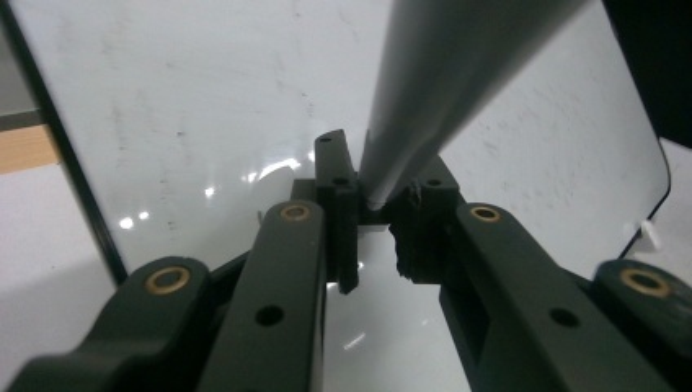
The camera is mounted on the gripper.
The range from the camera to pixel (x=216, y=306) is 6.8 cm.
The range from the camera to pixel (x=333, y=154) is 10.1 cm.
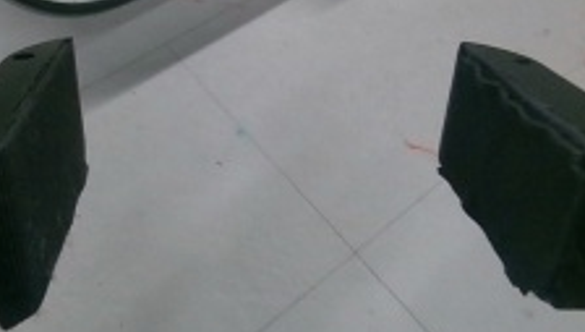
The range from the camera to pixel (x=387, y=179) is 17.4 cm.
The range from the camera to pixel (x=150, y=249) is 15.2 cm.
